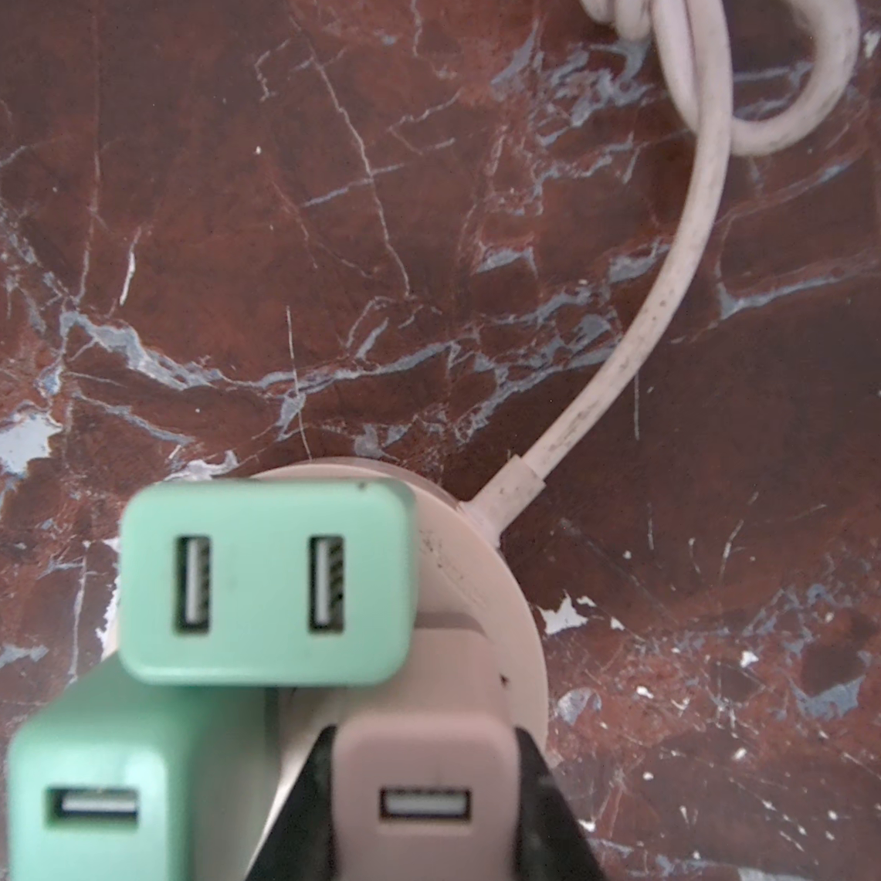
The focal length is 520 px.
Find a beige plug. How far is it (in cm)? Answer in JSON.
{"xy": [425, 796], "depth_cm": 7.2}
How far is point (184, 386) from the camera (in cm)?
14.5
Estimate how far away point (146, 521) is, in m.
0.071
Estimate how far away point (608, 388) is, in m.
0.126
